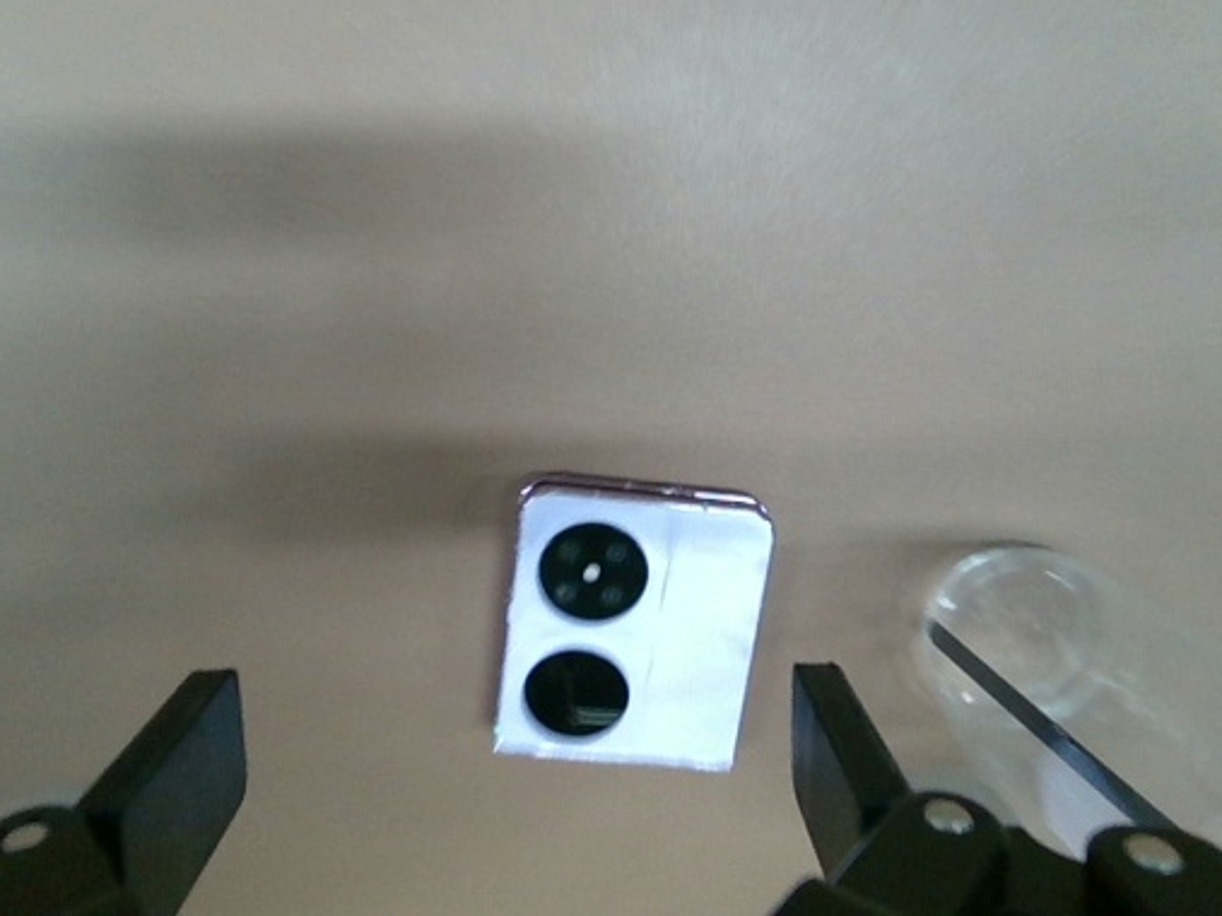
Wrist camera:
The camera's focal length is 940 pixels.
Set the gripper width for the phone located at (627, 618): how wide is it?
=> About 7.4 cm
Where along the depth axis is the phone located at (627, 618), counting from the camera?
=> About 27.4 cm
